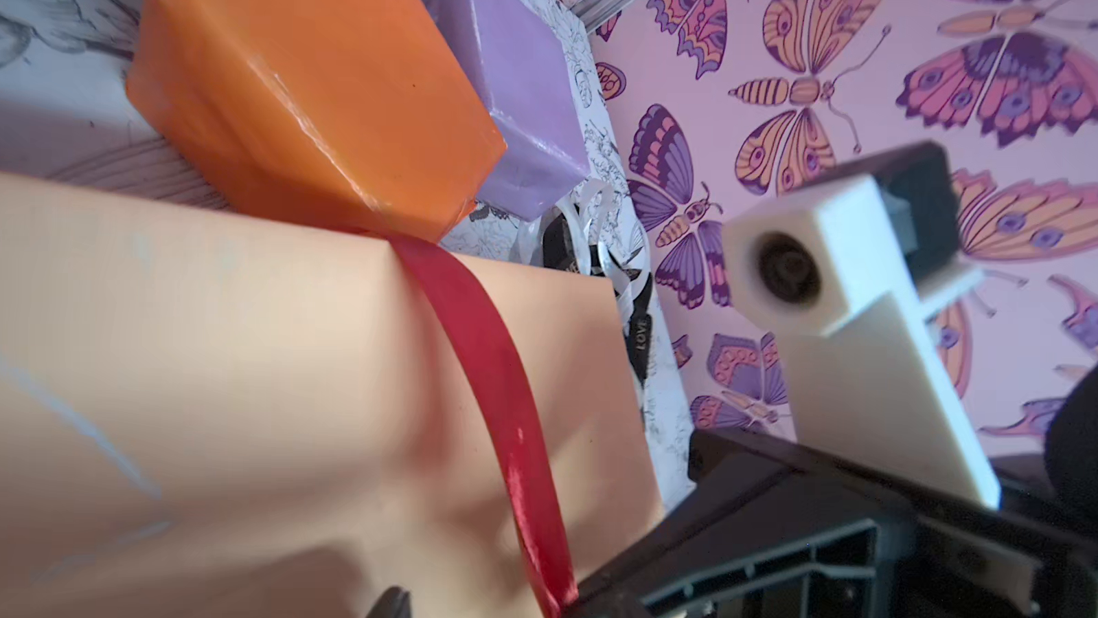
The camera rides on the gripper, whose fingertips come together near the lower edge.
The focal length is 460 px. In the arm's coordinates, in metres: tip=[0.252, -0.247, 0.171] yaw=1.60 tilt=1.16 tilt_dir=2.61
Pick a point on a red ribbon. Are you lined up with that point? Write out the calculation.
Red ribbon: at (468, 315)
Going straight down, the gripper lands at: (426, 610)
Gap right in the image ≈ -0.005 m, ignoring height (the point only appears right of the landing spot because of the viewpoint)
Gap up in the image ≈ 0.068 m
Image right, in the arm's axes = (cos(yaw), sin(yaw)) = (cos(1.60), sin(1.60)) = (-0.029, 1.000)
Image up, in the arm's axes = (-sin(yaw), cos(yaw)) = (-1.000, -0.029)
Move = gap right × image right + gap up × image up = -0.005 × (-0.029, 1.000) + 0.068 × (-1.000, -0.029) = (-0.068, -0.007) m
New position = tip + move = (0.252, -0.247) + (-0.068, -0.007) = (0.184, -0.254) m
Length of the move = √((-0.068)² + (-0.007)²) = 0.068 m
Lined up (within 0.02 m)? 0.068 ≥ 0.02, so no
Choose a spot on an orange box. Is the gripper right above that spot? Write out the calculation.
Orange box: at (299, 77)
Going straight down, the gripper lands at: (426, 610)
Gap right in the image ≈ -0.039 m
Gap up in the image ≈ 0.180 m
Image right, in the arm's axes = (cos(yaw), sin(yaw)) = (cos(1.60), sin(1.60)) = (-0.029, 1.000)
Image up, in the arm's axes = (-sin(yaw), cos(yaw)) = (-1.000, -0.029)
Move = gap right × image right + gap up × image up = -0.039 × (-0.029, 1.000) + 0.180 × (-1.000, -0.029) = (-0.179, -0.044) m
New position = tip + move = (0.252, -0.247) + (-0.179, -0.044) = (0.073, -0.291) m
Length of the move = √((-0.179)² + (-0.044)²) = 0.184 m
Lined up (within 0.02 m)? 0.184 ≥ 0.02, so no
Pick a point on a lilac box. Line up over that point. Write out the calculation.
Lilac box: at (505, 45)
Going straight down, the gripper lands at: (426, 610)
Gap right in the image ≈ 0.083 m
Gap up in the image ≈ 0.331 m
Image right, in the arm's axes = (cos(yaw), sin(yaw)) = (cos(1.60), sin(1.60)) = (-0.029, 1.000)
Image up, in the arm's axes = (-sin(yaw), cos(yaw)) = (-1.000, -0.029)
Move = gap right × image right + gap up × image up = 0.083 × (-0.029, 1.000) + 0.331 × (-1.000, -0.029) = (-0.333, 0.073) m
New position = tip + move = (0.252, -0.247) + (-0.333, 0.073) = (-0.081, -0.174) m
Length of the move = √((-0.333)² + 0.073²) = 0.341 m
Lined up before the move (within 0.02 m)? 0.341 ≥ 0.02, so no
